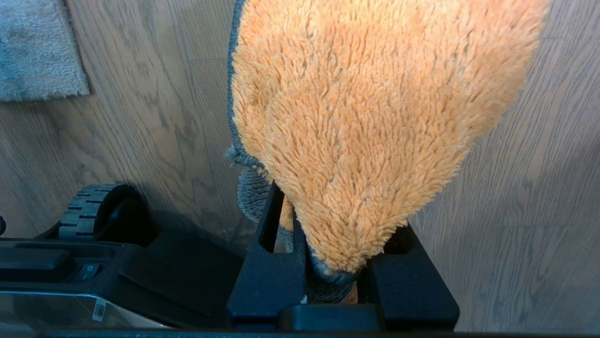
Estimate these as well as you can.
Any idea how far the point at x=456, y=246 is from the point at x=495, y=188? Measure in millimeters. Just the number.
129
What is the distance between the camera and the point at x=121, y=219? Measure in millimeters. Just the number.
461
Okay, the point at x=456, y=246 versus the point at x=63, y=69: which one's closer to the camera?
point at x=63, y=69
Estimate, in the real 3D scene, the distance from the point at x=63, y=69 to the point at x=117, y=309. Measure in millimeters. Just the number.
338
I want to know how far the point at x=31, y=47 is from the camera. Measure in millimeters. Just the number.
406
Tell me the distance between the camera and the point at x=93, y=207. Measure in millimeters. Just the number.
429
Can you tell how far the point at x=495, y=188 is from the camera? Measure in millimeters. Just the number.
491
